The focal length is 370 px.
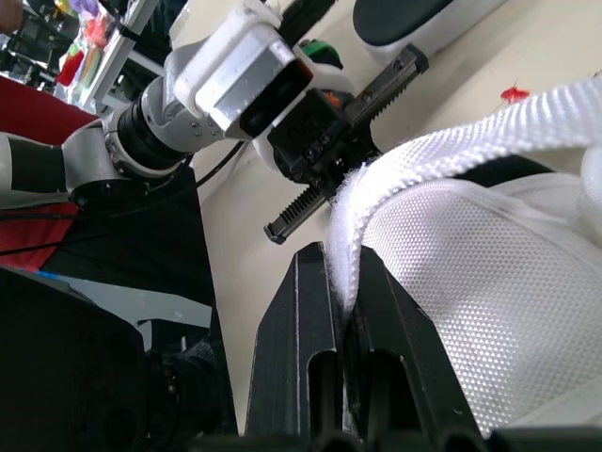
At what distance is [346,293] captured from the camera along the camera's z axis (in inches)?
2.77

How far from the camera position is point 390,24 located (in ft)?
0.750

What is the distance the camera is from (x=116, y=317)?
322 mm

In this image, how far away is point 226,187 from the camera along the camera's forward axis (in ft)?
1.157

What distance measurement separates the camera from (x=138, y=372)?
1.012 ft

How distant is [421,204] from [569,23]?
12.9 cm

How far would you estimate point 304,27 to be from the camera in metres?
0.164

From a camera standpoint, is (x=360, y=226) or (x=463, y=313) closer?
(x=360, y=226)

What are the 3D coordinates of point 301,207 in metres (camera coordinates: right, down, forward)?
(-0.001, -0.012, 0.206)

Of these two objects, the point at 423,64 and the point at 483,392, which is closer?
the point at 483,392

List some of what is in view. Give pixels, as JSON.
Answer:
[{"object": "white strap", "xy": [442, 155]}]

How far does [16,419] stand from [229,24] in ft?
0.850

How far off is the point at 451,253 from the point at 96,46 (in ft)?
5.365

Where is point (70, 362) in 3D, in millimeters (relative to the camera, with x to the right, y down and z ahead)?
(-170, 96, 265)

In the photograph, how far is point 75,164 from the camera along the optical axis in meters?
0.303

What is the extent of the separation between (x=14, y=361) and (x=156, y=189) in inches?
7.17

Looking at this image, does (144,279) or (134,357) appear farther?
(144,279)

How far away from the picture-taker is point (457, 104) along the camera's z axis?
207mm
